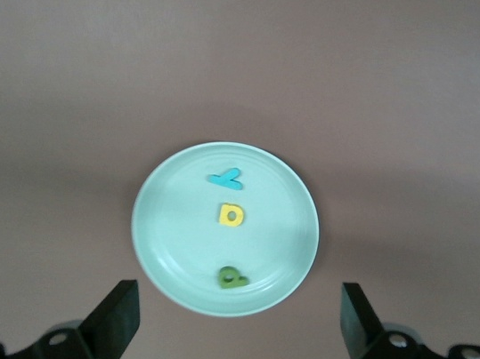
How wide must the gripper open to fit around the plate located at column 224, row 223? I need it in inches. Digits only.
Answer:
7.8
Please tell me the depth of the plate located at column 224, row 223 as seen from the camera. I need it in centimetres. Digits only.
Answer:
38.3
